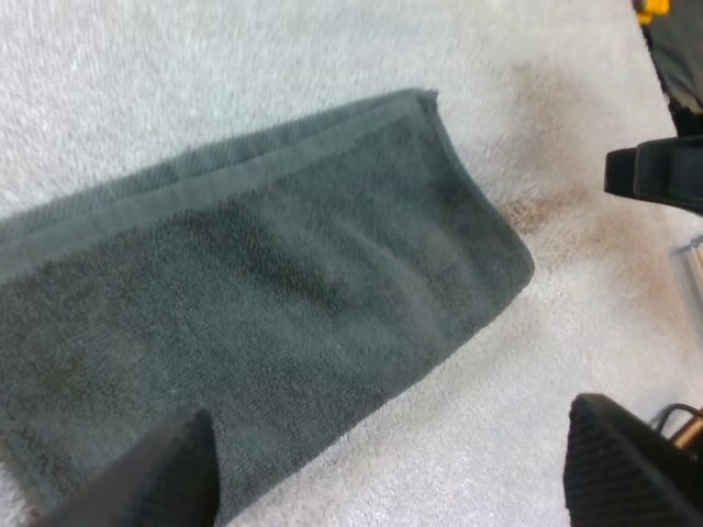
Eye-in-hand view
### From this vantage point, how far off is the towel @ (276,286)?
12.8 inches

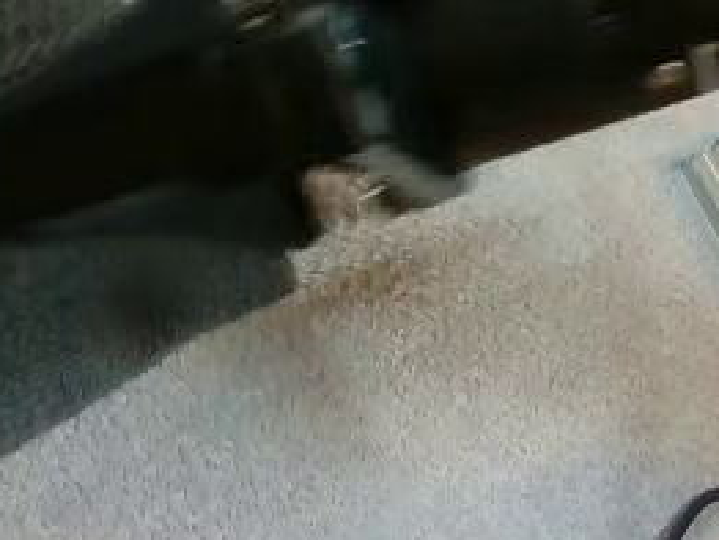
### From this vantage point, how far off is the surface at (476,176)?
22.0 inches

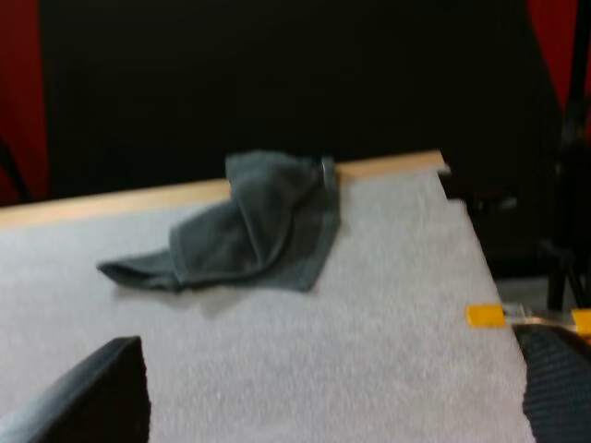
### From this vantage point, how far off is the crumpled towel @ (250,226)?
27.7 inches

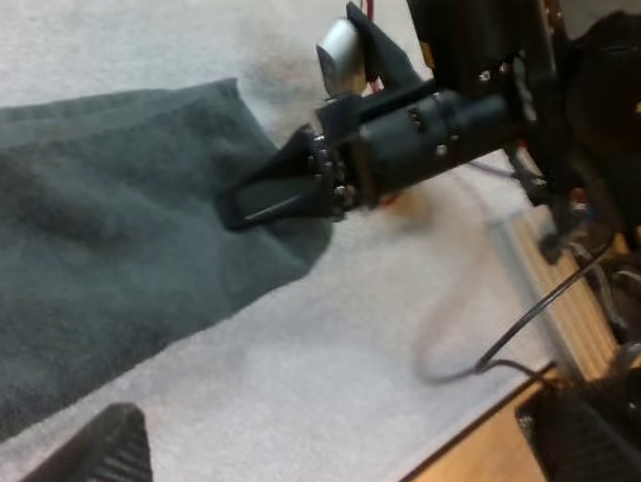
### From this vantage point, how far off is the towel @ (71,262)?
14.6 inches

